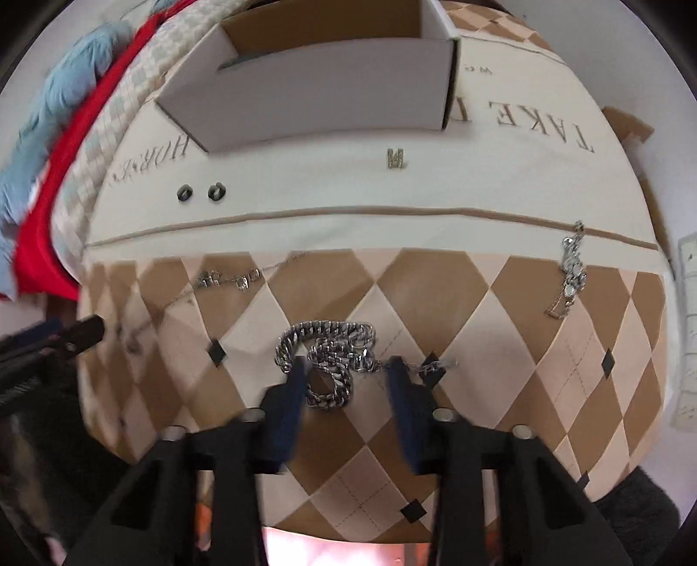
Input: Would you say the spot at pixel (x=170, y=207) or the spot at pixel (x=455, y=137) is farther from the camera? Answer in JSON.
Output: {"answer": "spot at pixel (x=170, y=207)"}
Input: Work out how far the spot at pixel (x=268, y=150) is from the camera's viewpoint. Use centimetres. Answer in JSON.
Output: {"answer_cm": 16.0}
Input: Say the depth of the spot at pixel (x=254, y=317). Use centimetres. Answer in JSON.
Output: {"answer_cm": 14.3}
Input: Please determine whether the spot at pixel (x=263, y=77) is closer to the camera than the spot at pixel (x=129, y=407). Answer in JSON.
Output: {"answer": true}
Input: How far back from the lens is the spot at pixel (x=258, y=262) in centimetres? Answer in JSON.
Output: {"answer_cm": 14.8}
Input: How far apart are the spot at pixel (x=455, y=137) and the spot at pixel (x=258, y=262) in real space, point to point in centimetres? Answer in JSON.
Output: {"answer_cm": 14.5}
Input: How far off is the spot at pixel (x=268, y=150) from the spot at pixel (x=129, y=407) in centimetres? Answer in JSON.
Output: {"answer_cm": 23.1}
